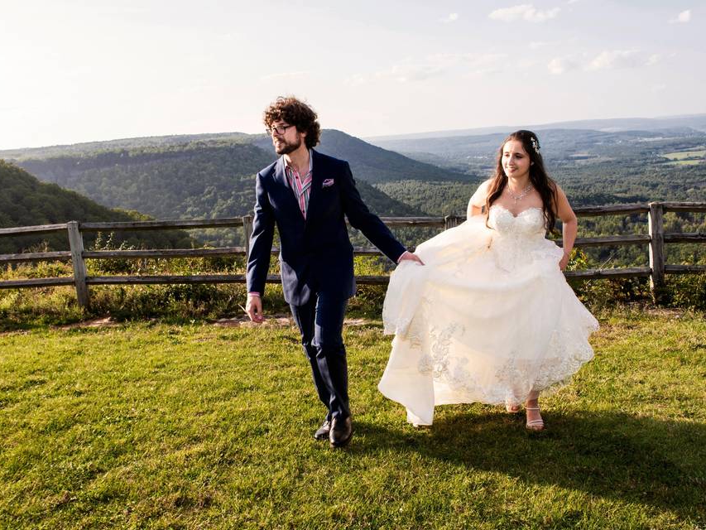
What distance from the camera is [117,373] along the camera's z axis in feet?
17.8

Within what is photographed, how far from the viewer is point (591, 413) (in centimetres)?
422

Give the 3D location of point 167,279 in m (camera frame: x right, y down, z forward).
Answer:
(-2.71, 0.21, 7.98)

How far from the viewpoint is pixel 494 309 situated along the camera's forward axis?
12.4 ft

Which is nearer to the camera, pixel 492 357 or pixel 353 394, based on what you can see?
pixel 492 357

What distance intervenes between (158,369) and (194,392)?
854mm

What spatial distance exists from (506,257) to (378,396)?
1659 mm

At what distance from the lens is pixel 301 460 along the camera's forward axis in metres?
3.67

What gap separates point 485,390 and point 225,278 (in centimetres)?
504

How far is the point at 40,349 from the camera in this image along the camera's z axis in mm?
6241

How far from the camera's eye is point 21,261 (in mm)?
8745

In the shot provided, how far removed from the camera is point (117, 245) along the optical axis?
1057 inches

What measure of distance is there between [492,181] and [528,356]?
1.35 metres

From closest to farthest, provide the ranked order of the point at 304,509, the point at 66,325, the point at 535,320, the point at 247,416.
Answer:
the point at 304,509
the point at 535,320
the point at 247,416
the point at 66,325

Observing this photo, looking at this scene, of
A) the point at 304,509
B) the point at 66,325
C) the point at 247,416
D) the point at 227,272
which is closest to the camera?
the point at 304,509

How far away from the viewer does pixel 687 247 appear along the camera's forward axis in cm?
2289

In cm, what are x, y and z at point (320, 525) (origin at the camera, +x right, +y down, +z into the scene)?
(-18, 143, 301)

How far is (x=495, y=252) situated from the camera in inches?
157

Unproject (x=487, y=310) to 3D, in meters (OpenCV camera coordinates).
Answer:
(0.92, 0.32, 3.78)

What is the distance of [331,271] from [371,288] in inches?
179

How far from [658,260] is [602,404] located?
406cm

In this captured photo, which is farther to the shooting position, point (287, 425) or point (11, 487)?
point (287, 425)
